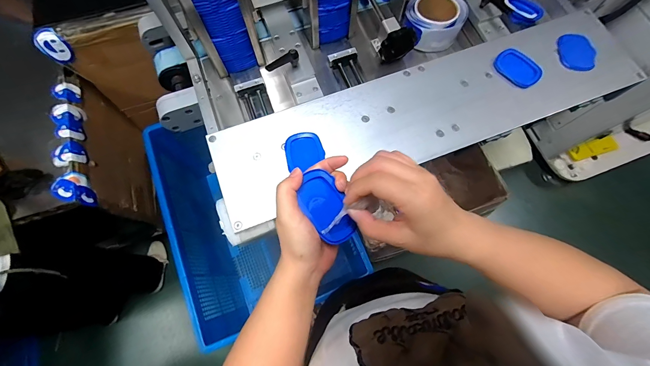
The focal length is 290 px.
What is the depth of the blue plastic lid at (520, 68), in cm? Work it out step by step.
Opposite edges: (498, 54), (537, 82)
Real size ~ 9.0 cm
Size in the image = sqrt((537 - 498)**2 + (82 - 54)**2) = 48 px
Distance = focal length * real size / size in the image = 290 * 9.0 / 48 = 54.4 cm
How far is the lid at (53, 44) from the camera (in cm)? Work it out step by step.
Opposite edges: (36, 29), (71, 63)
Real size ~ 12.9 cm
Size in the image = sqrt((71 - 36)**2 + (63 - 29)**2) = 49 px
Distance = focal length * real size / size in the image = 290 * 12.9 / 49 = 76.3 cm
